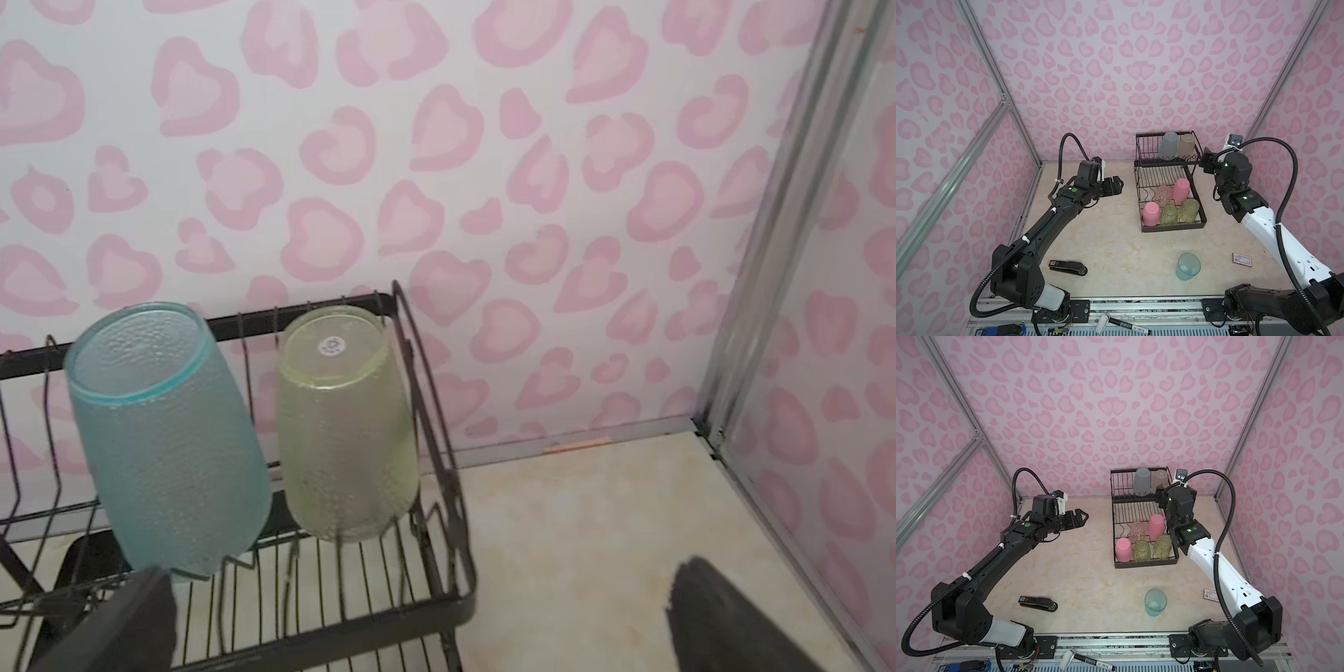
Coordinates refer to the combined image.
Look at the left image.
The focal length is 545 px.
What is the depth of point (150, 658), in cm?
8.5
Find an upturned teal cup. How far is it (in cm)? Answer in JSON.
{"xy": [170, 445], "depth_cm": 22.9}
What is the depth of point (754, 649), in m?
0.07
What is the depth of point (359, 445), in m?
0.26
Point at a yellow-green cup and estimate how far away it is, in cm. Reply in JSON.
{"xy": [344, 426], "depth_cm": 25.3}
